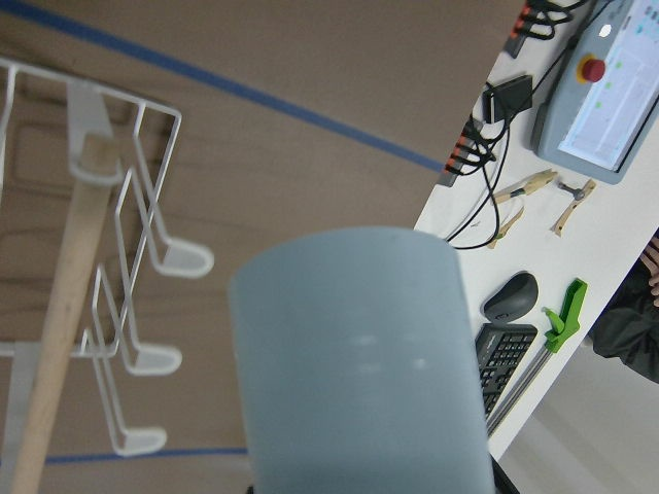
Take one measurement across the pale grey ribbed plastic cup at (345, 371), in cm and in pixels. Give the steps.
Real size ≈ 6.5 cm
Edge pixels: (240, 385), (474, 354)
Size in pixels = √((474 − 240)² + (385 − 354)²) = 236 px
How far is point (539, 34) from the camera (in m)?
0.525
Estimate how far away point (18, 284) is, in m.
0.366
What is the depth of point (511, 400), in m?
0.998
